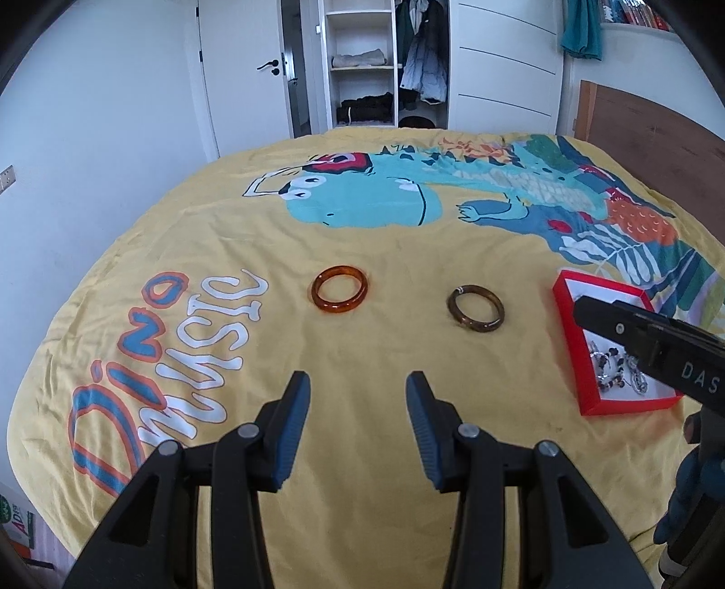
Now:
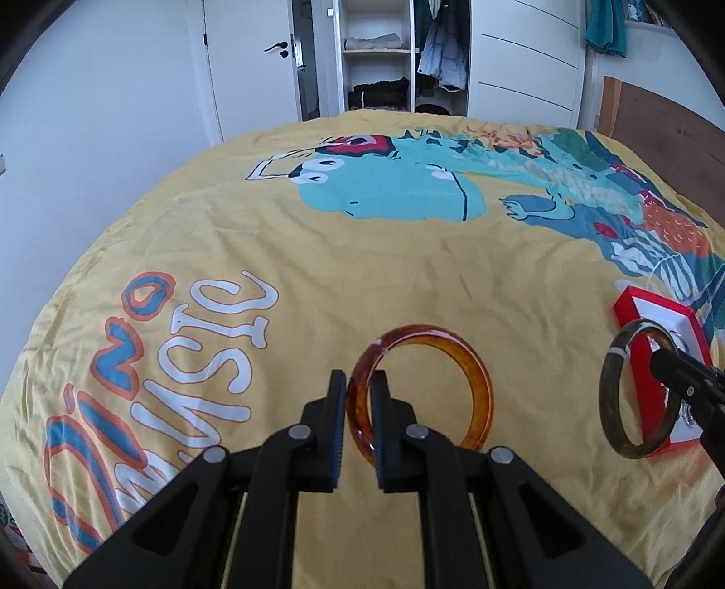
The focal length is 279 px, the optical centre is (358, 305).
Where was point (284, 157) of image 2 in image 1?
[275, 175]
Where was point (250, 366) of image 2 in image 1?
[247, 333]
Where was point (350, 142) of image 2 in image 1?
[333, 159]
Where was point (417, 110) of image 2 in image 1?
[400, 123]
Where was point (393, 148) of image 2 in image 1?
[370, 165]
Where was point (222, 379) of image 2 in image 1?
[227, 343]
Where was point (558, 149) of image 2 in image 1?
[529, 155]
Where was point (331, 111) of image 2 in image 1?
[321, 126]
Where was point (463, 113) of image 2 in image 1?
[443, 125]
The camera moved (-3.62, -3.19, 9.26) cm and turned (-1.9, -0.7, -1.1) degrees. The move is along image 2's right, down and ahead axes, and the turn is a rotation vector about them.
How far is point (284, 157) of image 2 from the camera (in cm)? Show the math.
In image 1: (275, 175)
Lens distortion: too large to triangulate
Depth by eye ~ 59.9 cm
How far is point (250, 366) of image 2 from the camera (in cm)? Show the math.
In image 1: (247, 333)
Lens distortion: too large to triangulate
Depth by eye ~ 22.2 cm
